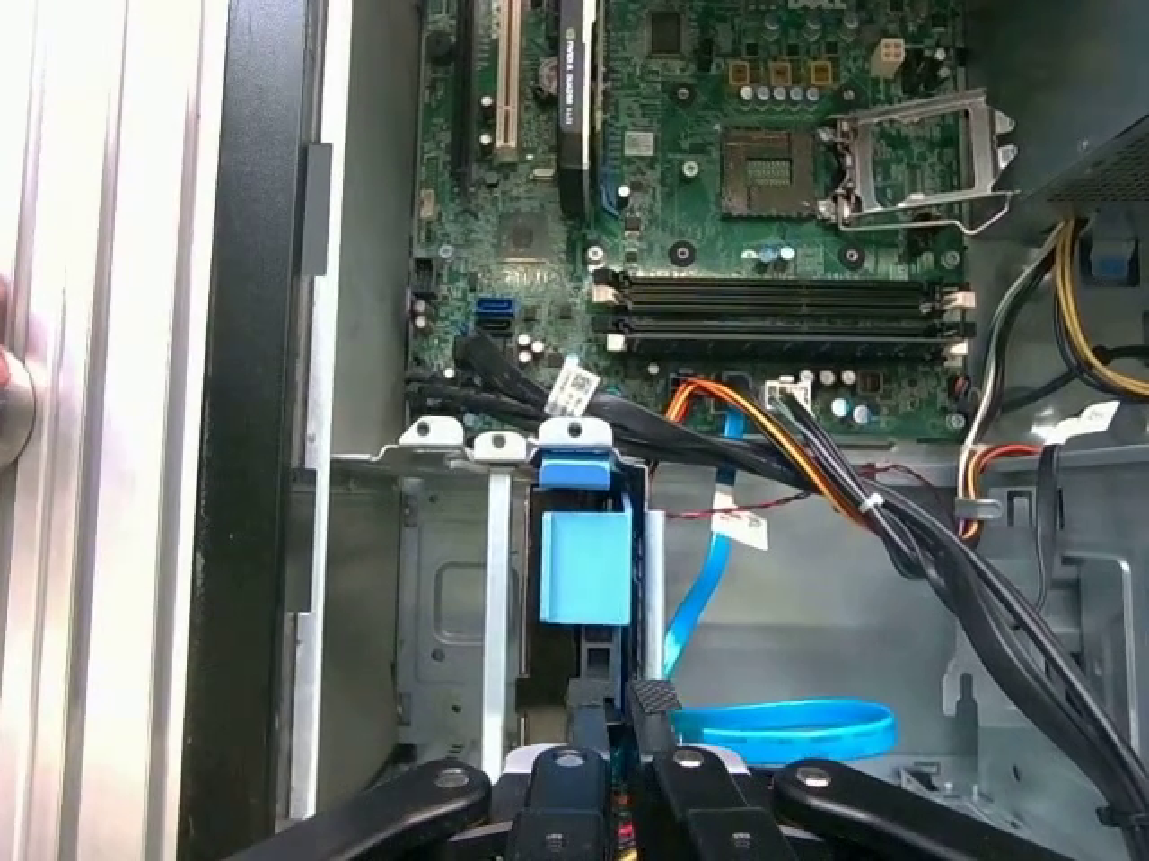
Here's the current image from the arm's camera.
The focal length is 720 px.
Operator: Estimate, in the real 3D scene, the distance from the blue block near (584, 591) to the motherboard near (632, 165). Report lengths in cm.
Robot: 22.3 centimetres
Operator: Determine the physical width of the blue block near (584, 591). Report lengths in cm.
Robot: Around 2.1 centimetres, I'd say.
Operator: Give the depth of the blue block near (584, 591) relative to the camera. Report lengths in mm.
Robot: It's 166 millimetres away.
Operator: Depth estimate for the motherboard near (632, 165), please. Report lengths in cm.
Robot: I'd estimate 32.1 centimetres.
